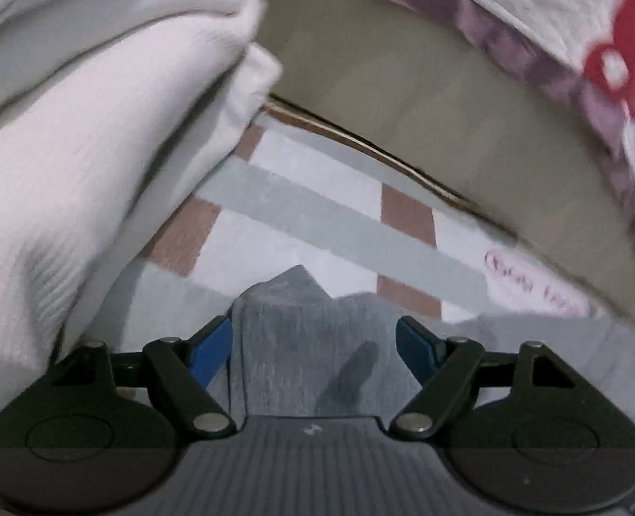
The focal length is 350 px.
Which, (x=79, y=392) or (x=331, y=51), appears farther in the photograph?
(x=331, y=51)

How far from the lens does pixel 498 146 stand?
0.373m

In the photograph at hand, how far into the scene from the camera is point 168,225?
0.222 m

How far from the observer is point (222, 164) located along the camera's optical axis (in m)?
0.279

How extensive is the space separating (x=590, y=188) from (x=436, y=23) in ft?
1.030

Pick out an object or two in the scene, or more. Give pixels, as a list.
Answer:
- blanket (314, 349)

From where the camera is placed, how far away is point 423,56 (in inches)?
12.50

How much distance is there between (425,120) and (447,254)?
0.162 m

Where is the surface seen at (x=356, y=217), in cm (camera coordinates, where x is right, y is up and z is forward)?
(3.6, 3.7, 31.2)

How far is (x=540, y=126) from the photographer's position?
0.337 metres

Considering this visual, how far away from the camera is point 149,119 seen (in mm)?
102

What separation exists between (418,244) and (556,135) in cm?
24.5

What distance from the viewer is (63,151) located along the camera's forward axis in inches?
2.82

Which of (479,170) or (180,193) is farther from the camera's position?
(479,170)

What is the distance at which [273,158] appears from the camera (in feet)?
1.028

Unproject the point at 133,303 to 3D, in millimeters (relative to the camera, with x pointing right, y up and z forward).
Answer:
(-107, -27, 181)

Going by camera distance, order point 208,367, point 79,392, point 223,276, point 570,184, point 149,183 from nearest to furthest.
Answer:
point 79,392
point 208,367
point 149,183
point 223,276
point 570,184

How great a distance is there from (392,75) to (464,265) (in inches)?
8.75
